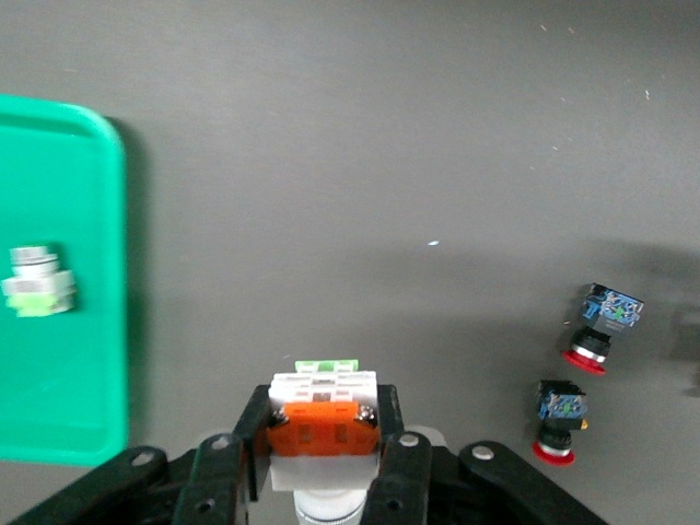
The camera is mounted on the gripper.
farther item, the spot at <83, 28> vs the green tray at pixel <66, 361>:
the green tray at pixel <66, 361>
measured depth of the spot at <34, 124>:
0.343 m
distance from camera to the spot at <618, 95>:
0.351 m
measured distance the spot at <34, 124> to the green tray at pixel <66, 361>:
0.218 m
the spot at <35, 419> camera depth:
0.423 m
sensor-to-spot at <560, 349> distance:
0.411 m
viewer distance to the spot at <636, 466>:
0.446 m
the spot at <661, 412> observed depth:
0.430 m
